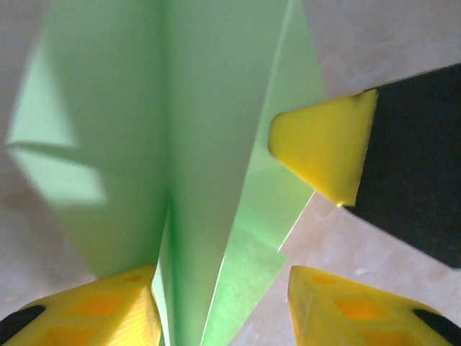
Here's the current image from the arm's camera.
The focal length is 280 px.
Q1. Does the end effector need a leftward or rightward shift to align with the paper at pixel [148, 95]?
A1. left

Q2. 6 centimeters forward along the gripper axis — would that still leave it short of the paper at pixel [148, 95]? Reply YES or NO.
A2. NO.

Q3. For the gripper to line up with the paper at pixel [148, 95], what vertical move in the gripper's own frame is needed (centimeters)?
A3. 5.4 up

